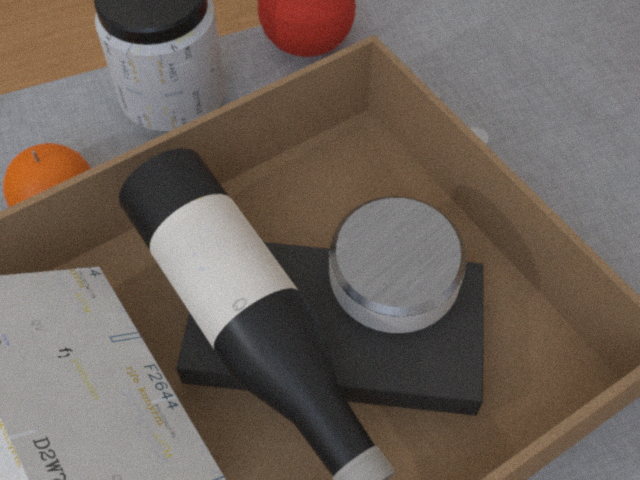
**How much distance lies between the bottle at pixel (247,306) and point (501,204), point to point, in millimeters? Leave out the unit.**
195

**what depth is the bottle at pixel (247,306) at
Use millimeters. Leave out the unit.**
434

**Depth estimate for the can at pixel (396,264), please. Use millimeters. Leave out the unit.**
478

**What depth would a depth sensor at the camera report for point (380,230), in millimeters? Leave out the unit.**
490

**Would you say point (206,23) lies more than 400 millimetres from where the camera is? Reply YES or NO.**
YES

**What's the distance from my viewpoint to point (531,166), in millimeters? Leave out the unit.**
601

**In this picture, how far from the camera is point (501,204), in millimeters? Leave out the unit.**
525

